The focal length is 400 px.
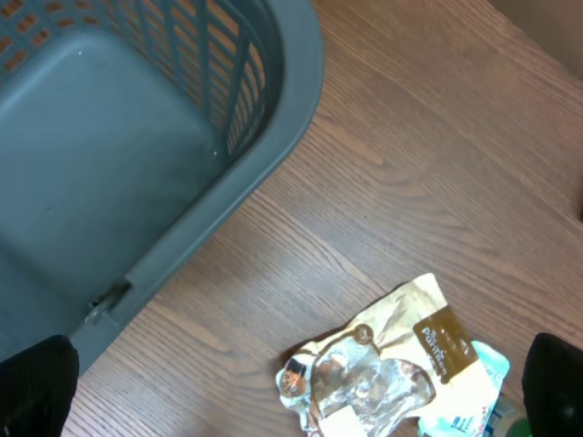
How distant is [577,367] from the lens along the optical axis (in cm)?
7.6

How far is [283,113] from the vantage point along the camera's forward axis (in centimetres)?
18.3

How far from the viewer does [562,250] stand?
50.2 centimetres

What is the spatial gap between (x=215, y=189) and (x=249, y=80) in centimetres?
12.9

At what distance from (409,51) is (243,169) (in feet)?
1.31

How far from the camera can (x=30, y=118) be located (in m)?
0.42

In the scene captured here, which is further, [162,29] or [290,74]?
[162,29]

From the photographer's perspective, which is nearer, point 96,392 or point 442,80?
point 96,392

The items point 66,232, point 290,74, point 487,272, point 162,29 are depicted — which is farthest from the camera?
point 487,272

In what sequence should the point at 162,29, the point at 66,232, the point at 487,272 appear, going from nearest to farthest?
the point at 162,29, the point at 66,232, the point at 487,272

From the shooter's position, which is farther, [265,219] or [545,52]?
[545,52]

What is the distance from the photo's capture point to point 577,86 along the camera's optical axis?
1.698 feet

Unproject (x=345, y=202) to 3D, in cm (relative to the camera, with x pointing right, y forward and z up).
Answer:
(6.4, 46.9, 1.9)

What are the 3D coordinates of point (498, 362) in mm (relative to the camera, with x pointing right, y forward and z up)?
(244, 463, -170)

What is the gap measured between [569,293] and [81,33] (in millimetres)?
657

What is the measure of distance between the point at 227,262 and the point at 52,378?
0.37m

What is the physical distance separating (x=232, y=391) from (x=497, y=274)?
13.71 inches

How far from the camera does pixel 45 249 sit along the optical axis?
417mm

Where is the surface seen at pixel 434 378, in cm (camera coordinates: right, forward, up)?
(16.2, 44.7, -18.2)

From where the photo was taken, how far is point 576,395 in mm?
76

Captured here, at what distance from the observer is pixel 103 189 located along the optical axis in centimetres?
42.9

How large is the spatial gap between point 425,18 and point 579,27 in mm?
182

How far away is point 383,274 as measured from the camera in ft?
1.54
